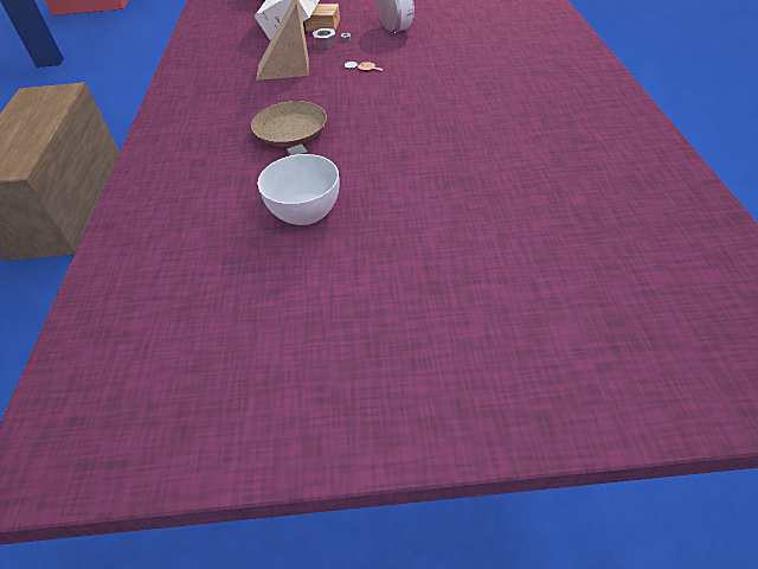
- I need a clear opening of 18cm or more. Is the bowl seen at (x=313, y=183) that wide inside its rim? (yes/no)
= No
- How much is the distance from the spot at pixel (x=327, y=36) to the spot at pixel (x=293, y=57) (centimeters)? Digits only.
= 11
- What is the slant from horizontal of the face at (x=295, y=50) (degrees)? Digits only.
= 90
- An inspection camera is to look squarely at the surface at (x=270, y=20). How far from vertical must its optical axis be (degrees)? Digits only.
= 90
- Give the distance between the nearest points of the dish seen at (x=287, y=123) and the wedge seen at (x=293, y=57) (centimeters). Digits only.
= 12
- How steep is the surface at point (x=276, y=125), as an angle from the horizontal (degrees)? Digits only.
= 1
